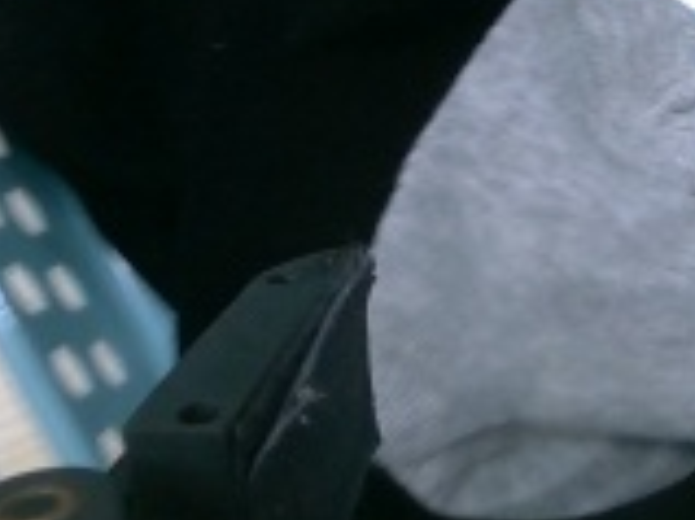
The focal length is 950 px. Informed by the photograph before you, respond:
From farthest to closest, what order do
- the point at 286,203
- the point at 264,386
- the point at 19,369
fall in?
1. the point at 286,203
2. the point at 19,369
3. the point at 264,386

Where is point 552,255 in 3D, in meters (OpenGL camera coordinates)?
(0.035, 0.001, -0.158)

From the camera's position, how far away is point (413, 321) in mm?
150

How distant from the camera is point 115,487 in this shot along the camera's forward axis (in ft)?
0.240

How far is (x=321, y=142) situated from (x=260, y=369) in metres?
0.108

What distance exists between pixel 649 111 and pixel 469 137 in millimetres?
36

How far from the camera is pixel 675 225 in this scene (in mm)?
163

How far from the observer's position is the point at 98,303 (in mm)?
186

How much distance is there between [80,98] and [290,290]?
0.094 meters

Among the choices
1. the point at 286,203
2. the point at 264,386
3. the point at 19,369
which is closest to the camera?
the point at 264,386

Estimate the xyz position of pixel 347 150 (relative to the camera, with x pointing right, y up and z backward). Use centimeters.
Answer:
(0.1, 2.1, -18.5)

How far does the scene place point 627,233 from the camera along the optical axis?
0.160 meters

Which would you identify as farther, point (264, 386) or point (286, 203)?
point (286, 203)

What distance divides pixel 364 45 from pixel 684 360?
84mm

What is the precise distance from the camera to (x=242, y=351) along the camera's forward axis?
8.4cm

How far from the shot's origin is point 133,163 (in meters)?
0.181

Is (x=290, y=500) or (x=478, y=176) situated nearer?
(x=290, y=500)

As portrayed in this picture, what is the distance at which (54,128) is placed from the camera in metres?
0.176

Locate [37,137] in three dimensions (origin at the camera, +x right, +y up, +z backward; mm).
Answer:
(-51, 21, -176)

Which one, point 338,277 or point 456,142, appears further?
point 456,142

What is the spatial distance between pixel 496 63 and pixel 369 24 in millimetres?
32

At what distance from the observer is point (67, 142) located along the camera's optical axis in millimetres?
177

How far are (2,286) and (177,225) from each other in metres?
0.036
